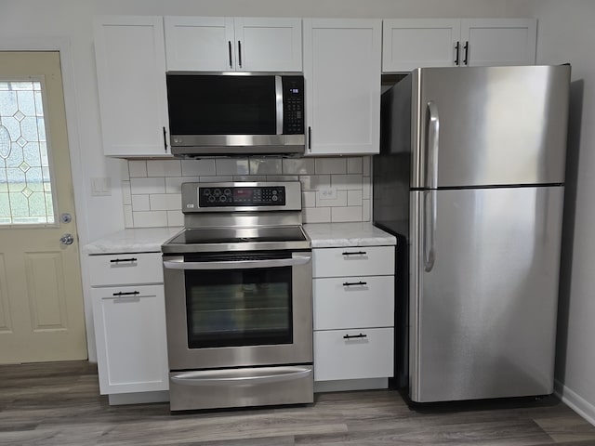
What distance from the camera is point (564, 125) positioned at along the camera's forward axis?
1721 millimetres

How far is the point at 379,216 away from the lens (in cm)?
235

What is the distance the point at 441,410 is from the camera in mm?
1926

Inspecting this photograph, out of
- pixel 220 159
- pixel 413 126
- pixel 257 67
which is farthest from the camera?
pixel 220 159

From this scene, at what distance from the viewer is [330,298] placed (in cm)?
195

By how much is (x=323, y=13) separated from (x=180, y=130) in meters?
1.23

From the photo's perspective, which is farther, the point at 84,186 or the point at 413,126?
the point at 84,186

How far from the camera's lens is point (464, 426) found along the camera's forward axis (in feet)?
5.89

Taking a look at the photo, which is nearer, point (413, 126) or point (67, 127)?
point (413, 126)

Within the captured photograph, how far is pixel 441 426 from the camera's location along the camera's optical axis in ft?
5.89

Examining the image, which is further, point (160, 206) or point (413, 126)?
point (160, 206)

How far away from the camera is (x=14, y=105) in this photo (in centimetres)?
229

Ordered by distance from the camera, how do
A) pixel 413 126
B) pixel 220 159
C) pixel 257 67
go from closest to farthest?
pixel 413 126
pixel 257 67
pixel 220 159

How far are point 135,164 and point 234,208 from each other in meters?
0.74

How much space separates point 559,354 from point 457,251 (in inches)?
37.6

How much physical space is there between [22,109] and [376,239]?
235cm

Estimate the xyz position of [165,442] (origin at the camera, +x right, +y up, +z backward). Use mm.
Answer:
(-628, -1043, -1710)

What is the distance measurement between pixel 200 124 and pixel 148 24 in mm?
608

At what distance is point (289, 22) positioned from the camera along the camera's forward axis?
6.66ft

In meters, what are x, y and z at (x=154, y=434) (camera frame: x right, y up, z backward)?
(-0.70, -1.04, -1.77)

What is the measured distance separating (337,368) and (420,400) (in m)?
0.45

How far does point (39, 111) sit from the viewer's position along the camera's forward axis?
7.57 ft

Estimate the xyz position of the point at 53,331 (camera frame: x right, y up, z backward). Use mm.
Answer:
(-1677, -744, -2477)
